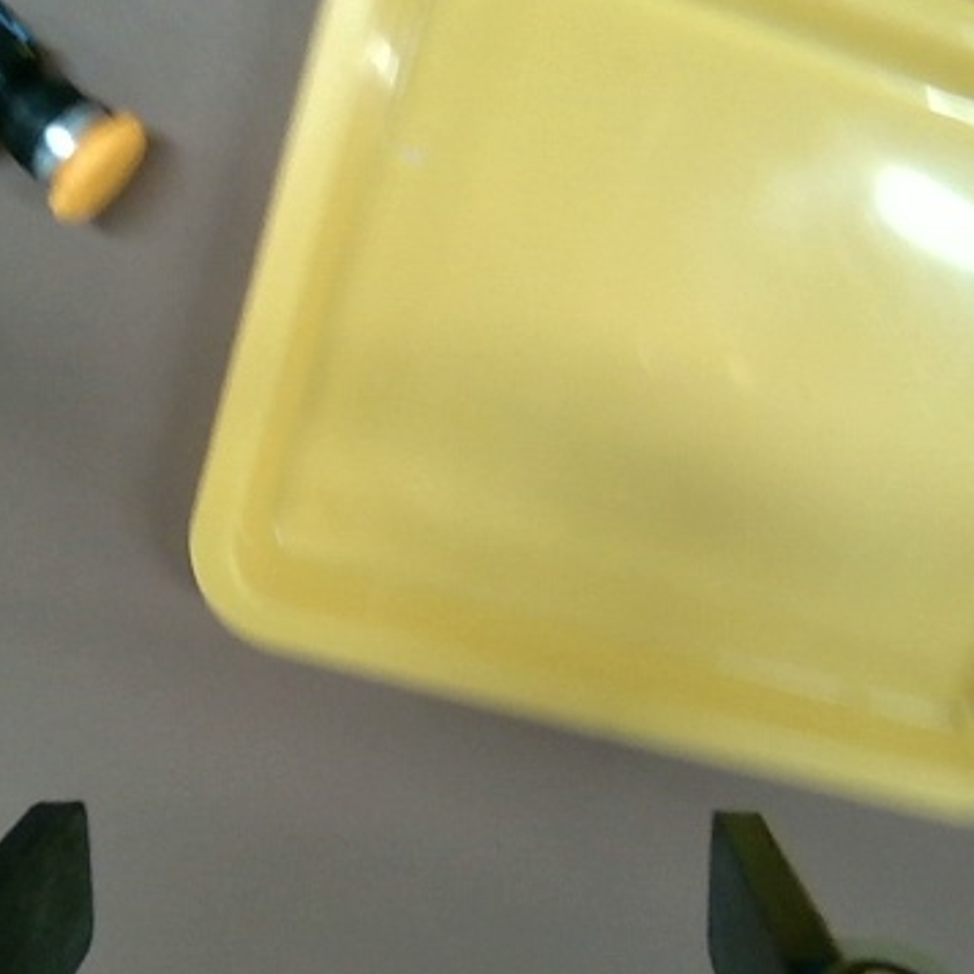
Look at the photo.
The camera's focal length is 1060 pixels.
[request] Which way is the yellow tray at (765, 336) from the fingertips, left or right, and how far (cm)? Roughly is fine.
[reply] right by 11 centimeters
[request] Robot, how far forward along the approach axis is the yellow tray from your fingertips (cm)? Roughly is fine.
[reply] 21 centimeters
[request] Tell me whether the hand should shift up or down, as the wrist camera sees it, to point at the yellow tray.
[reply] up
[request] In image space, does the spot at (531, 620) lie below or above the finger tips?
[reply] above
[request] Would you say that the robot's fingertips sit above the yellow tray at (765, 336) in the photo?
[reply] no
